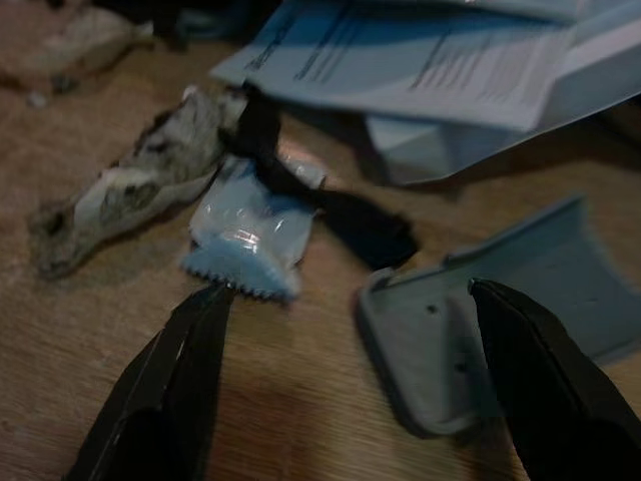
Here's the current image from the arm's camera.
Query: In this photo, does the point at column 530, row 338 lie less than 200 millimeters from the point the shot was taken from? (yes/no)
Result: Yes.
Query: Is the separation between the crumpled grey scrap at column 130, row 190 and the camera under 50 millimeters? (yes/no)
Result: No.
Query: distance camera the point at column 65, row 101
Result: Roughly 167 millimeters.
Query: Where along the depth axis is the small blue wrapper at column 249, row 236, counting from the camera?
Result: Roughly 127 millimeters.
